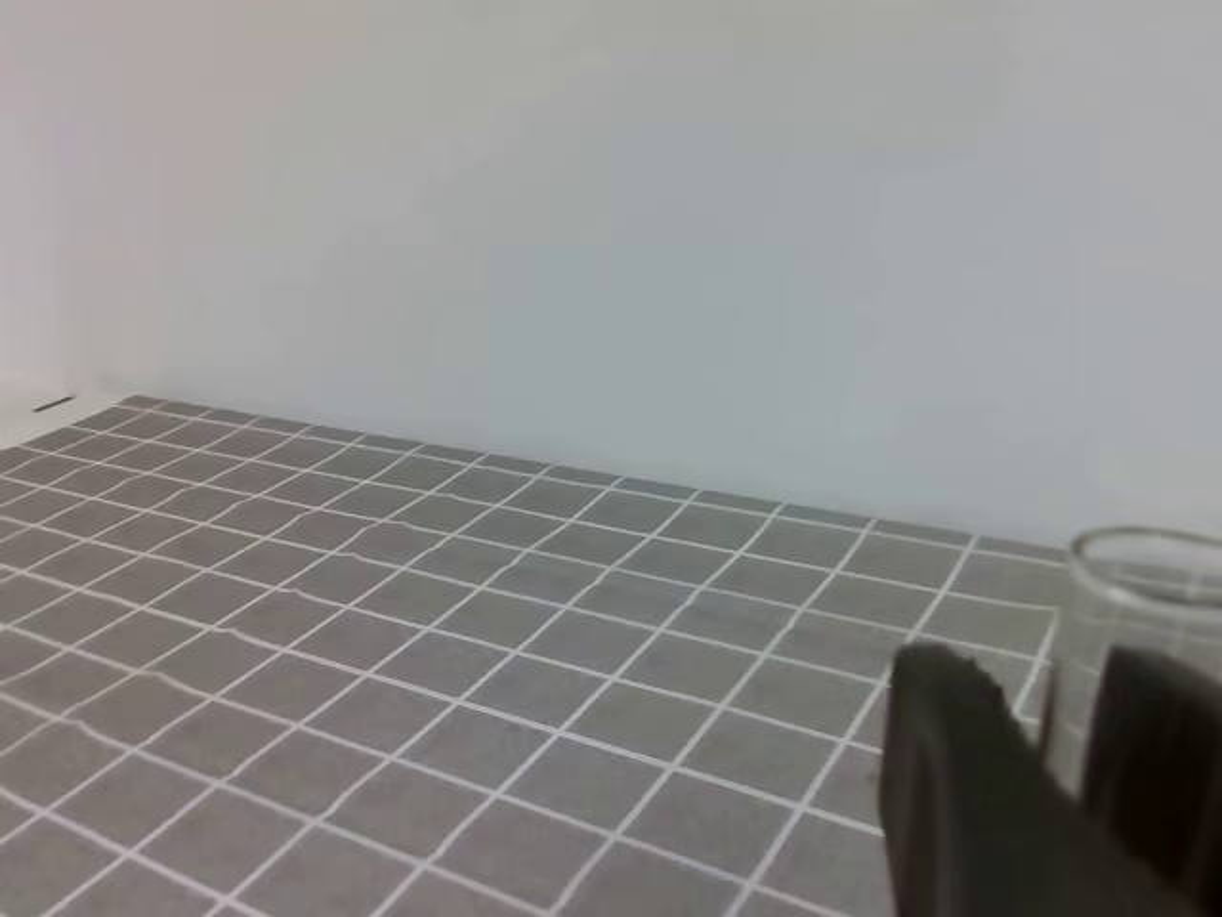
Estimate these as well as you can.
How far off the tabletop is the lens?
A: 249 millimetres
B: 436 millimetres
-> A: 249 millimetres
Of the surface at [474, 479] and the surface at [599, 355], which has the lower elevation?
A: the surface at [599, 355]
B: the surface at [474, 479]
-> B: the surface at [474, 479]
